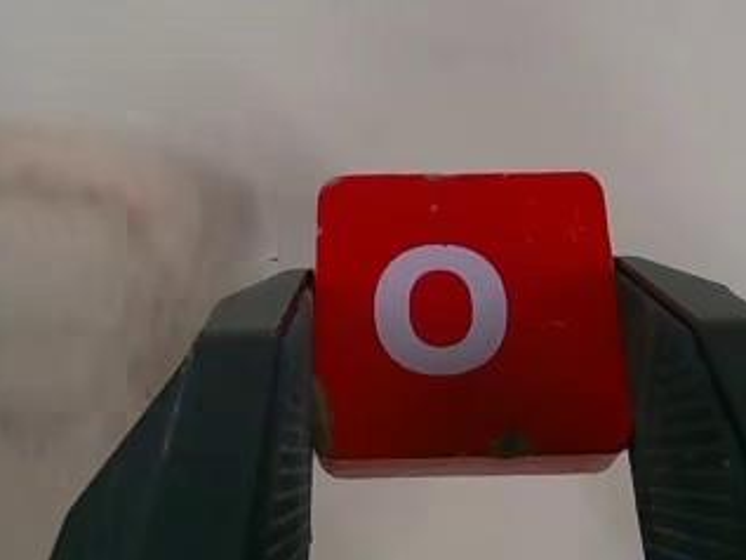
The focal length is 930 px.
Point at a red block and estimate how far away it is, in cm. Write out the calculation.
Location: (467, 330)
Edge pixels: (468, 177), (474, 469)
Size in the image = √((474 − 468)² + (469 − 177)²) = 292 px
Real size ≈ 3.2 cm
Depth = focal length × real size / size in the image = 930 × 3.2 / 292 = 10.2 cm
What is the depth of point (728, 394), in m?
0.070
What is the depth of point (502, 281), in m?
0.099
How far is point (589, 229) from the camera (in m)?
0.101
